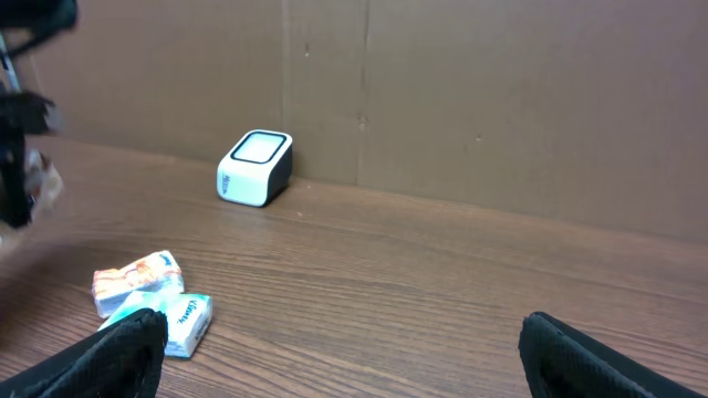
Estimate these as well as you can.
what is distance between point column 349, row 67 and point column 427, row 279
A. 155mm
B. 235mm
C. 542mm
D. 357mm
D
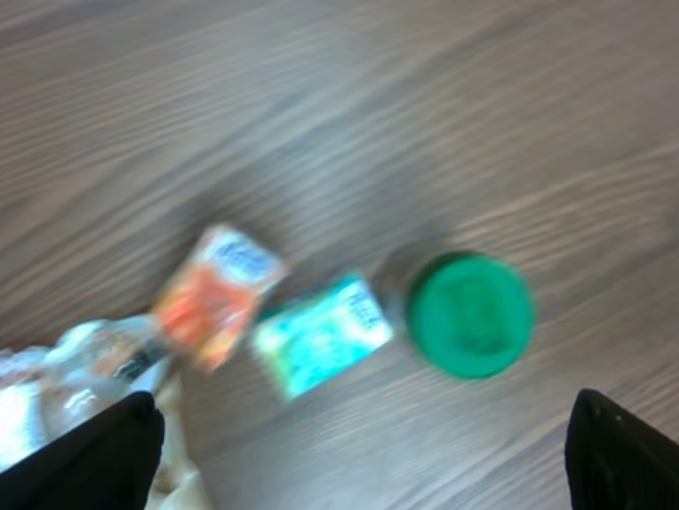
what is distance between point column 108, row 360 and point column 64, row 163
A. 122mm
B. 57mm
A
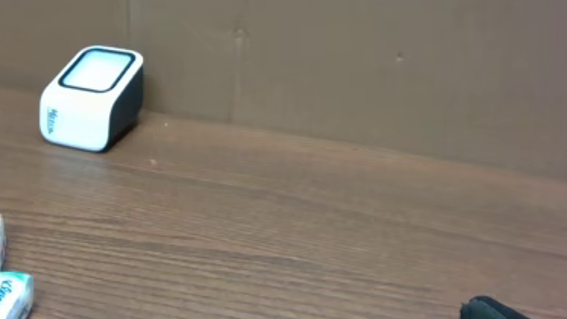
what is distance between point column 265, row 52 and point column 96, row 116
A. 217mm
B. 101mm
A
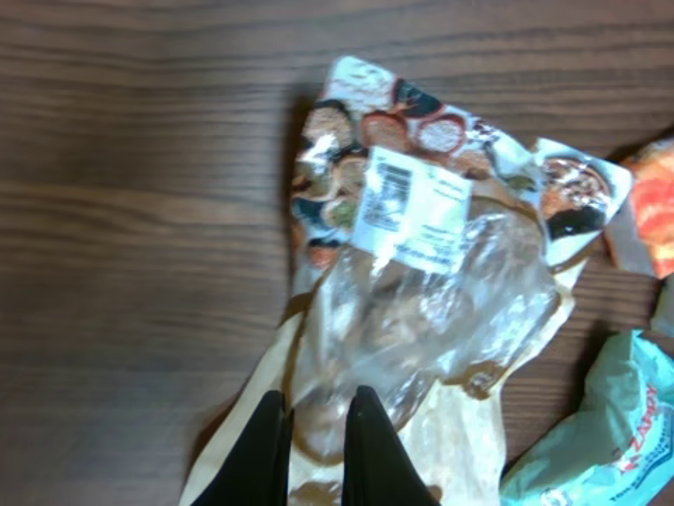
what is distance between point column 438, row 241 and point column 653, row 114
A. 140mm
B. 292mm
A
